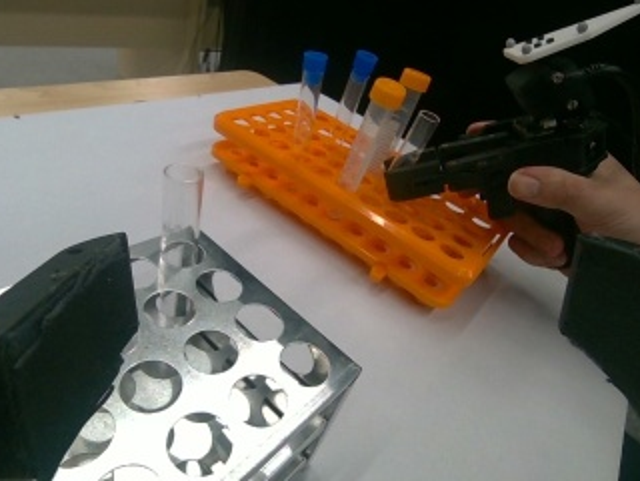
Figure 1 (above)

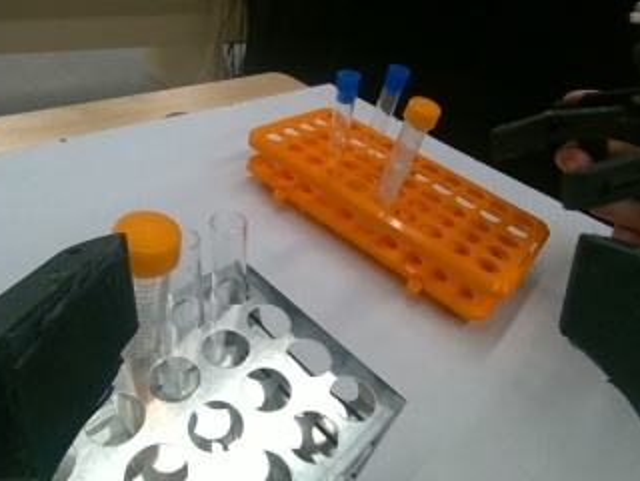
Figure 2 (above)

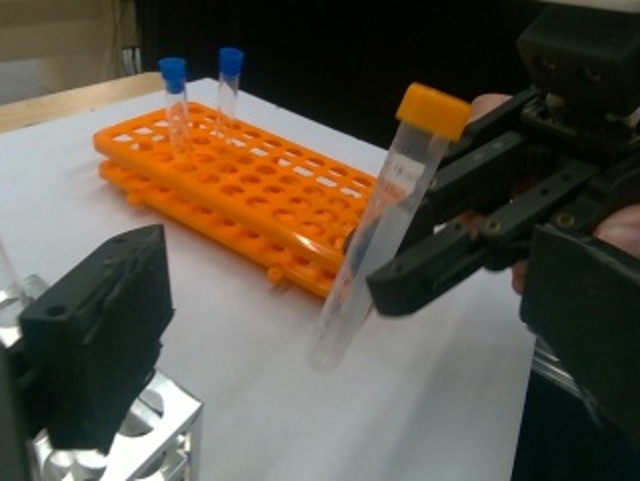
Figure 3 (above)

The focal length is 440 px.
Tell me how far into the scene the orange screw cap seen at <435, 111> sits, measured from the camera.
12.7 cm
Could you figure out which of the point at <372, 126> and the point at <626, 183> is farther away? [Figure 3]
The point at <372, 126>
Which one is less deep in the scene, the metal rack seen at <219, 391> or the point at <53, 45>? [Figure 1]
The metal rack seen at <219, 391>
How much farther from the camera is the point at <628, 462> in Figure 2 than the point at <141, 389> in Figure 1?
13.4 cm
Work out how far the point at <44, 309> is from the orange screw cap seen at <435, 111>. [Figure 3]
10.9 cm
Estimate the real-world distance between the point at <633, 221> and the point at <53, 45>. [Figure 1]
171.1 cm
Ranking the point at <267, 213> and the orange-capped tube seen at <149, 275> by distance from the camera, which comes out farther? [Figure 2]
The point at <267, 213>
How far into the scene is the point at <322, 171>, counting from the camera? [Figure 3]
36.7 cm
